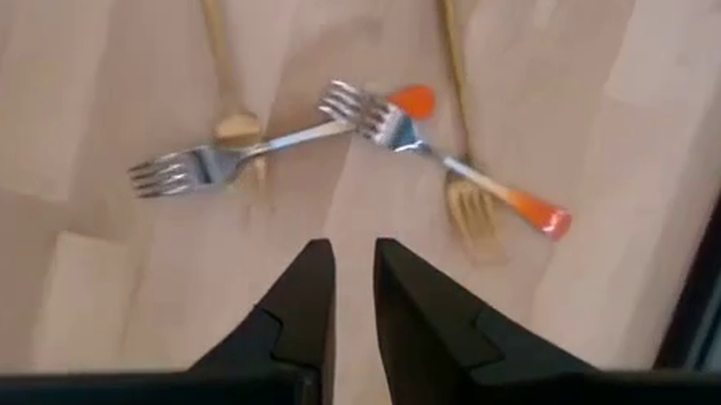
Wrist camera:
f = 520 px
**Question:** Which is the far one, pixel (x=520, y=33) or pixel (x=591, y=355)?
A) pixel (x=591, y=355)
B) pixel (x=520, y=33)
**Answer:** A

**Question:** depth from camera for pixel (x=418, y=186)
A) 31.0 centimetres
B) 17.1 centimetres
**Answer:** A

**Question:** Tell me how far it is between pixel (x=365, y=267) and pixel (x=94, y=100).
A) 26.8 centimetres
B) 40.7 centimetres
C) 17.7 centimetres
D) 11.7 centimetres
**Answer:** C

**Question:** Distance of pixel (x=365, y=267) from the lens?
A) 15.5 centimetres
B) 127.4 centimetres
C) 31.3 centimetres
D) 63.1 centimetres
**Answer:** C

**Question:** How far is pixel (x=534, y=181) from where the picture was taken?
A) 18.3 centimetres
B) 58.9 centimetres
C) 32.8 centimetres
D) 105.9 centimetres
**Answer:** C

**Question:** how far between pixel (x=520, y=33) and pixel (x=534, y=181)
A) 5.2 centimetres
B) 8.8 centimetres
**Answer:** B

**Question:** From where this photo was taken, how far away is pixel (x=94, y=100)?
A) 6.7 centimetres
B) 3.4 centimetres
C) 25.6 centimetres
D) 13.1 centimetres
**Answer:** C

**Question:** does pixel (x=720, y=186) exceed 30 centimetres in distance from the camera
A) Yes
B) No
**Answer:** A

